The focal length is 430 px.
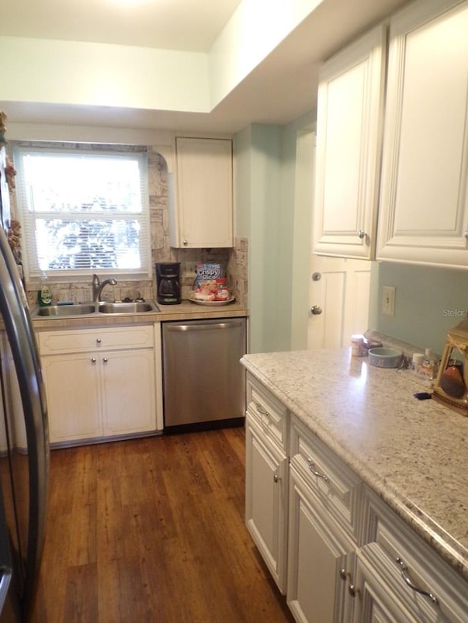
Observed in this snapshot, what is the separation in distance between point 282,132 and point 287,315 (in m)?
1.25

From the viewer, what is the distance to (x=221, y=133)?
316 centimetres

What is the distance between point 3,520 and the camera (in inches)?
27.6

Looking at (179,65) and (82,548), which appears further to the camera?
(179,65)

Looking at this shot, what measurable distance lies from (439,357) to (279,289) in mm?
1607

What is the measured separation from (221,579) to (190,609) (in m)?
0.19

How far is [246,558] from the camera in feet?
6.42

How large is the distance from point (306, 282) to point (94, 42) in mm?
1930

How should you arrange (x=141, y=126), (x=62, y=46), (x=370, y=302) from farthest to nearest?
(x=141, y=126) → (x=62, y=46) → (x=370, y=302)

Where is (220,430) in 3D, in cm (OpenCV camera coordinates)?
(-10, 90, 321)

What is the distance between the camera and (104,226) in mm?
3348

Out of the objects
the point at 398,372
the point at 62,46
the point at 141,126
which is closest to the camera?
the point at 398,372

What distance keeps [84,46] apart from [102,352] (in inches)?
72.3

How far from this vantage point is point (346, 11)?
1.39 m

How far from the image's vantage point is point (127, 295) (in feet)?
11.2

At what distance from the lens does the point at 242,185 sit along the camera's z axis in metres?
3.10

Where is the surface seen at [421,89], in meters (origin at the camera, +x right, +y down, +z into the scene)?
(0.55, -0.65, 1.25)

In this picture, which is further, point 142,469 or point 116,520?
point 142,469

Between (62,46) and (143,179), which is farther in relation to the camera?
(143,179)

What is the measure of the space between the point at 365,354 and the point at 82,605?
1554 millimetres

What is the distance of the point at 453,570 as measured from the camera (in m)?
0.79

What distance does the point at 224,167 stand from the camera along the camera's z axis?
3.22 m

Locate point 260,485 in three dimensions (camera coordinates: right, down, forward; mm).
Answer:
(111, 729, 1787)
